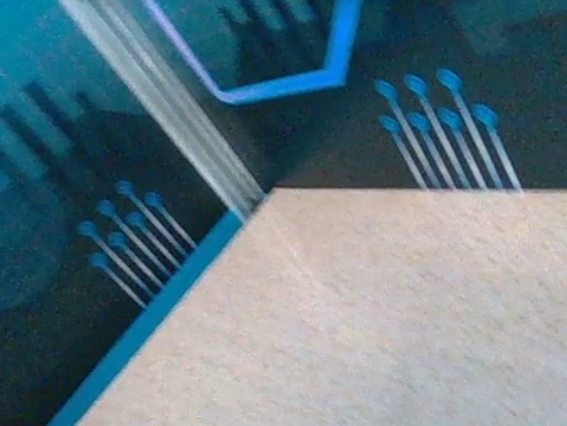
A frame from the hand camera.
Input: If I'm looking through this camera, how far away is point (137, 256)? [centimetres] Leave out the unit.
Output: 86.7
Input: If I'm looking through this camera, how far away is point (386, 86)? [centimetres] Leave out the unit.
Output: 63.1
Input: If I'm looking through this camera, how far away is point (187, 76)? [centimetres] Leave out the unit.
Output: 84.1
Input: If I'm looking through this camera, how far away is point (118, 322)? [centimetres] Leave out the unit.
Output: 85.3
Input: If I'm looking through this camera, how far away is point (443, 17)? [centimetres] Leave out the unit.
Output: 53.6
